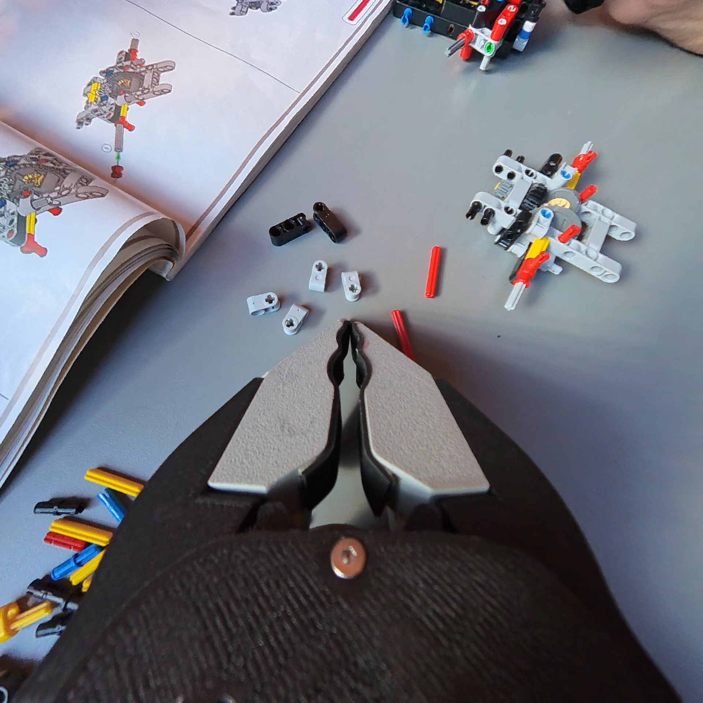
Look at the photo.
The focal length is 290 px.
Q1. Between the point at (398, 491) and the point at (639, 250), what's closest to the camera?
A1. point at (398, 491)

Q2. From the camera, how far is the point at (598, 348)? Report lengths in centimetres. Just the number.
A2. 16.6

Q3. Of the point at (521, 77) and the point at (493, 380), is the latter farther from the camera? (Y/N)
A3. N

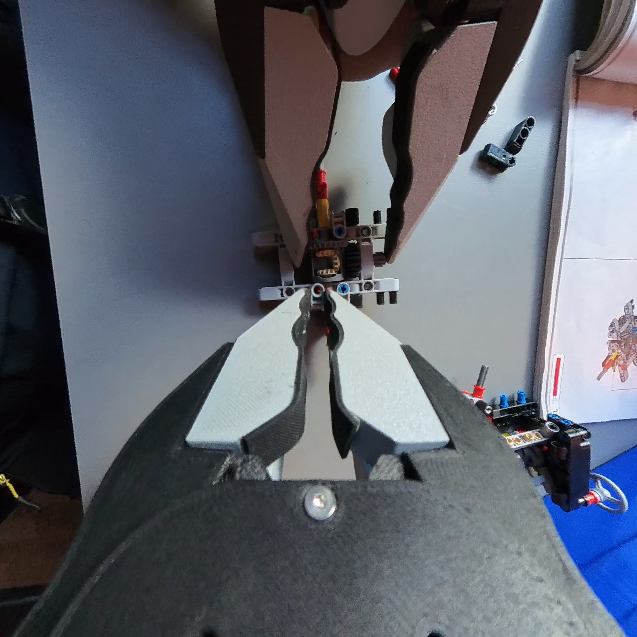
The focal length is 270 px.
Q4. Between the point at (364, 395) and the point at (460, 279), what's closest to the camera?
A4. point at (364, 395)

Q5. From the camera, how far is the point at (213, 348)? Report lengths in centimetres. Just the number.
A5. 17.3

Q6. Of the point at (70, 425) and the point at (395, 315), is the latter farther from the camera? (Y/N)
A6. N

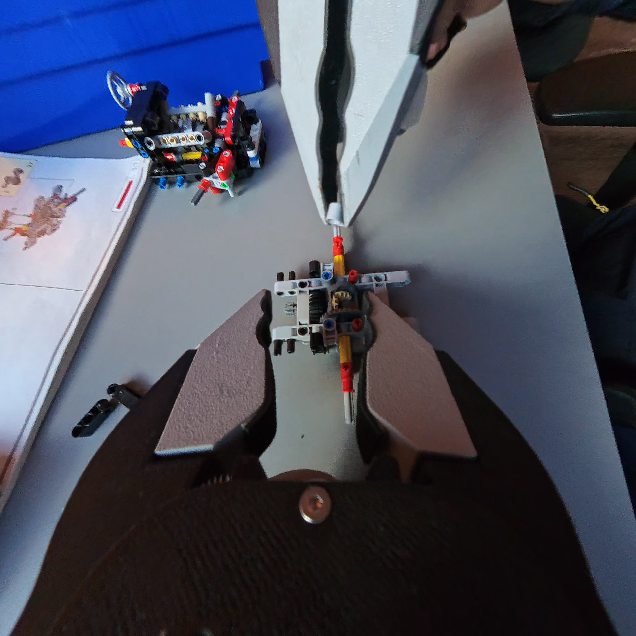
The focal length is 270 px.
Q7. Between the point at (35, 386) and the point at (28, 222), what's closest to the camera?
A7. point at (35, 386)

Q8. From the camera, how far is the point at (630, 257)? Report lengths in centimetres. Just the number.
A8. 19.9

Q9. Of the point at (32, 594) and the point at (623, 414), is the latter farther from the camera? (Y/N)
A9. Y

